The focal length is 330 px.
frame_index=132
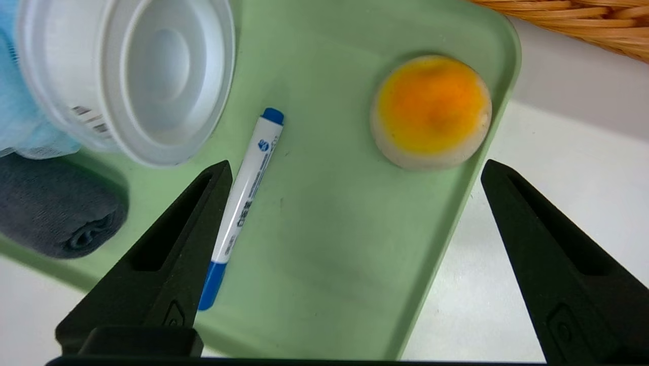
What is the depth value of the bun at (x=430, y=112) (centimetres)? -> It's roughly 18 cm from the lens.
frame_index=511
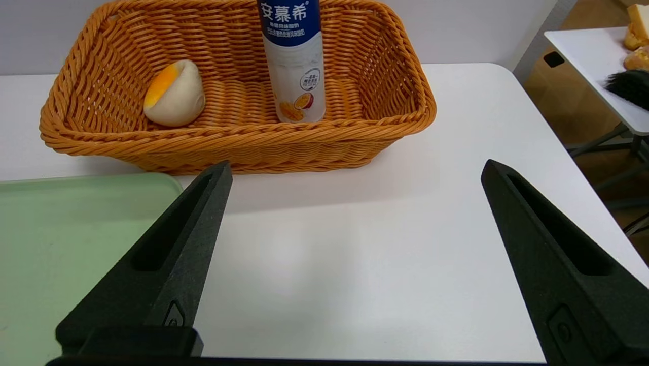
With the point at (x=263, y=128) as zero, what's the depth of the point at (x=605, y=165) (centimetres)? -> About 109 cm.
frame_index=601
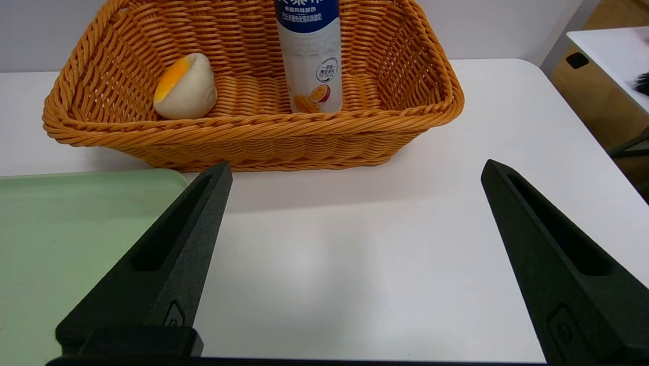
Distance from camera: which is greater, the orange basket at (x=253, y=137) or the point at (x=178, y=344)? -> The farther one is the orange basket at (x=253, y=137).
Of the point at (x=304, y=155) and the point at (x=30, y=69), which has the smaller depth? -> The point at (x=304, y=155).
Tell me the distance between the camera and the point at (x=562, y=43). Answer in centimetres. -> I'd say 101 cm.
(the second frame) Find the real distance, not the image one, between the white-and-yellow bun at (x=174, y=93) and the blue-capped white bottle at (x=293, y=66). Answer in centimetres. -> Roughly 12 cm in a straight line.
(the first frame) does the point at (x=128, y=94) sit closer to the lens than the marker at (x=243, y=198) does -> Yes.
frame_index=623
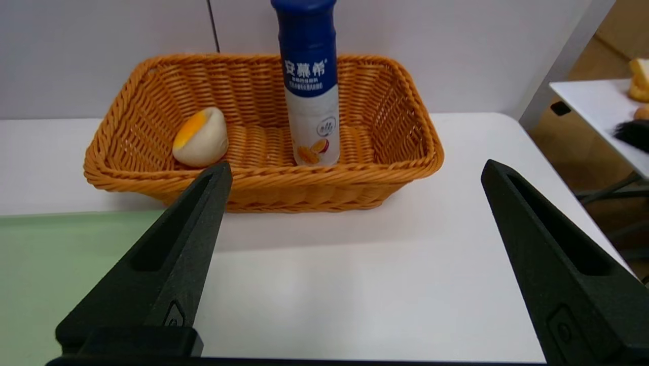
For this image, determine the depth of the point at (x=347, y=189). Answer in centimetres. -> 31 cm or so.
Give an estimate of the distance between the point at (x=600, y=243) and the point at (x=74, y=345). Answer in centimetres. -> roughly 44 cm
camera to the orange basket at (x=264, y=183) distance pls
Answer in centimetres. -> Estimated at 26 cm.
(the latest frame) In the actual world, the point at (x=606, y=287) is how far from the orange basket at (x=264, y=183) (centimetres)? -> Roughly 22 cm in a straight line.
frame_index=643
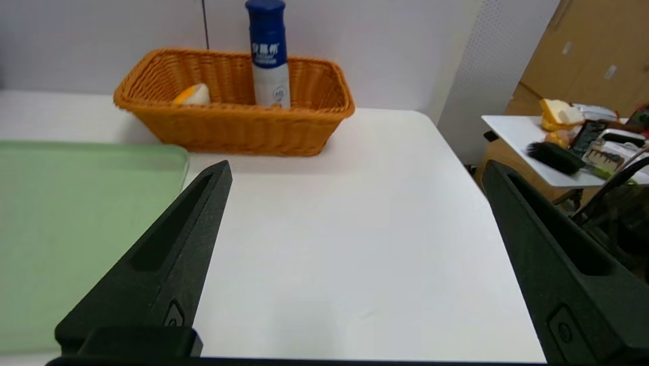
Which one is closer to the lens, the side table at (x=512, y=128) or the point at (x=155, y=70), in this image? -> The point at (x=155, y=70) is in front.
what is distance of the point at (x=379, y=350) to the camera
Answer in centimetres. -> Close to 28 cm.
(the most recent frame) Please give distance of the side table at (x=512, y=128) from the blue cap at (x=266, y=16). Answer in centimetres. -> It's about 108 cm.
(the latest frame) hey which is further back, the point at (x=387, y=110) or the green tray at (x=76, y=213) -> Probably the point at (x=387, y=110).
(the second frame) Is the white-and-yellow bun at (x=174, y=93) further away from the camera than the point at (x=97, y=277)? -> Yes.
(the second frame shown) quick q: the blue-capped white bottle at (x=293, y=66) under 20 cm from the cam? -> No.
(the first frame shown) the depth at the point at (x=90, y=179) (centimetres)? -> The point at (x=90, y=179) sits about 22 cm away.
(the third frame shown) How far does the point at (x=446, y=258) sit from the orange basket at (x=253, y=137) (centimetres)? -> Straight line: 18 cm.
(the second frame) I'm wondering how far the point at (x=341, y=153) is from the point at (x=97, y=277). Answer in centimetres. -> Around 22 cm, point to point.
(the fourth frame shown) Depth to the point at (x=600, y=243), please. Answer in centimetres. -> 34 cm or so.
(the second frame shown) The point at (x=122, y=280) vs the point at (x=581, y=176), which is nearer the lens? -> the point at (x=122, y=280)
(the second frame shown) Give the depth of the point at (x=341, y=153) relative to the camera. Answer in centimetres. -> I'd estimate 30 cm.
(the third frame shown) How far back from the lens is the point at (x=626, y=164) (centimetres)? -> About 128 cm from the camera.
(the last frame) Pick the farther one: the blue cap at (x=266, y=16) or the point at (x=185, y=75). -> Farther: the point at (x=185, y=75)
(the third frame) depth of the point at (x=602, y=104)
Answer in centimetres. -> Close to 151 cm.
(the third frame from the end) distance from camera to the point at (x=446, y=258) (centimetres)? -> Roughly 27 cm.
